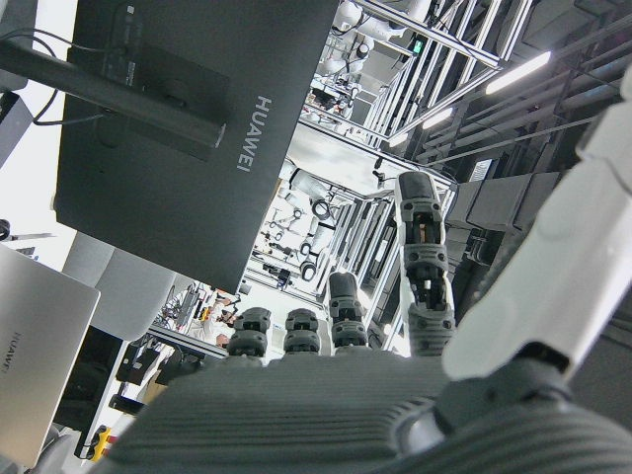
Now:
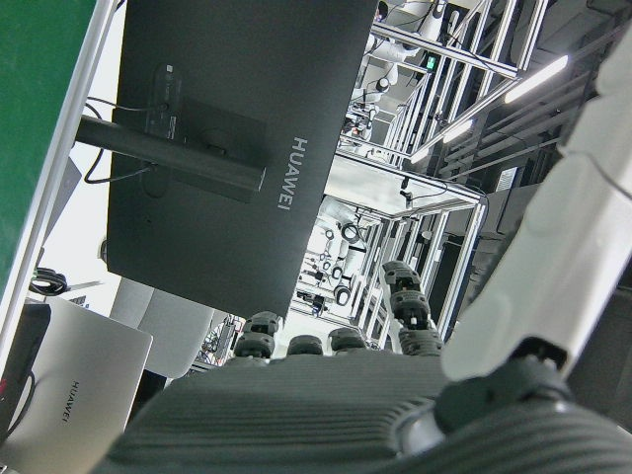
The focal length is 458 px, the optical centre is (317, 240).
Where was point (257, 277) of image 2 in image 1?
[212, 239]
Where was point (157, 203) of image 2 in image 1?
[111, 154]
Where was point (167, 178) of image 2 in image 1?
[123, 127]
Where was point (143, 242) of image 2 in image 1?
[95, 193]
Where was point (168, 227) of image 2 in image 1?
[122, 180]
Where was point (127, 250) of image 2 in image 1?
[78, 200]
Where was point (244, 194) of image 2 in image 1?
[203, 150]
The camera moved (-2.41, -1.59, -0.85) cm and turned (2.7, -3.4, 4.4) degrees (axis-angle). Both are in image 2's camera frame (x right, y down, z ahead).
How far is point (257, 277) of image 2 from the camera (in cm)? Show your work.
Same point in image 1: (212, 239)
Lens distortion: small
Corrected for the turn = (212, 239) rotated by (-2.7, 3.4, -4.4) degrees = (241, 267)
Disparity in x = 241 - 257 = -16 px
Pixels from centre = 241 - 317 = -76 px
Depth = (focal length * move right - pixels from centre * move ahead) / disparity = (458 * (-2.41) - (-76) * (-0.85)) / (-16) = (-1103.78 - 64.6) / (-16) = -1168.38 / (-16) = 73.0 cm
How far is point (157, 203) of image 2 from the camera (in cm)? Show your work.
Same point in image 1: (111, 154)
Lens distortion: small
Corrected for the turn = (111, 154) rotated by (-2.7, 3.4, -4.4) degrees = (139, 192)
Disparity in x = 139 - 157 = -18 px
Pixels from centre = 139 - 317 = -178 px
Depth = (focal length * move right - pixels from centre * move ahead) / disparity = (458 * (-2.41) - (-178) * (-0.85)) / (-18) = (-1103.78 - 151.3) / (-18) = -1255.08 / (-18) = 69.7 cm
